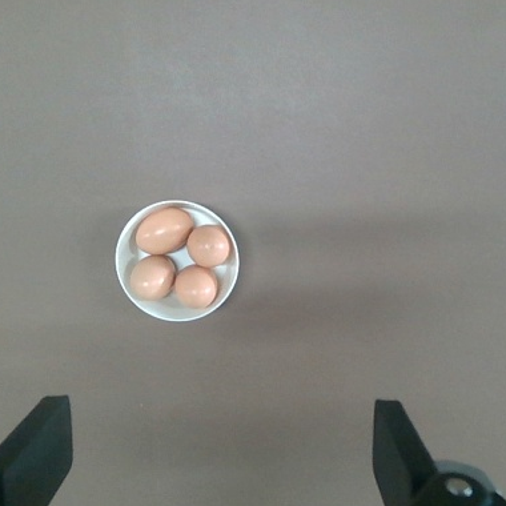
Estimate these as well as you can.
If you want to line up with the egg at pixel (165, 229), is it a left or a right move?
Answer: Left.
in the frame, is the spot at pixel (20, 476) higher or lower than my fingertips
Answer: Lower.
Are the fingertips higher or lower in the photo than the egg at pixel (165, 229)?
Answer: Lower.
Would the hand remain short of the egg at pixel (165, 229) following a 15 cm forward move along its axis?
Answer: Yes.
